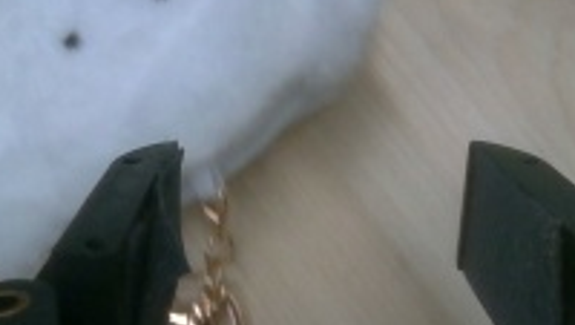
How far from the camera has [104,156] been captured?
0.476 ft

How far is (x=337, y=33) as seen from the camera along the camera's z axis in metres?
0.141

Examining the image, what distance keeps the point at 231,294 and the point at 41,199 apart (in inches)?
2.06

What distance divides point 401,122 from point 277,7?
1.79 inches

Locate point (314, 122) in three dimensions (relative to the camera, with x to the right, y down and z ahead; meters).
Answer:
(0.007, -0.011, 0.168)

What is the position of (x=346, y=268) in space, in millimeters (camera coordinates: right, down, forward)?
(14, 26, 156)

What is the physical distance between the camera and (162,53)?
6.07 inches

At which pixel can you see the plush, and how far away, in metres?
(119, 18), 0.165 metres

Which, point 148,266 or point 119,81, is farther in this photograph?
point 119,81

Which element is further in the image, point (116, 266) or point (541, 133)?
point (541, 133)

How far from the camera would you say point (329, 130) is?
0.547 ft

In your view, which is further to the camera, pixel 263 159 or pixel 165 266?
pixel 263 159

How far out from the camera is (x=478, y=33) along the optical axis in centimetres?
16.5

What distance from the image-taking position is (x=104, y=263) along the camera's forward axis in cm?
6.9

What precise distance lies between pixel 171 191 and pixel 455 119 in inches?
3.56

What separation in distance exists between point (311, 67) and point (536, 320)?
0.078 meters

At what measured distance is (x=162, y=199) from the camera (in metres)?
0.089

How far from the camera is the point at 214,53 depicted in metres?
0.146
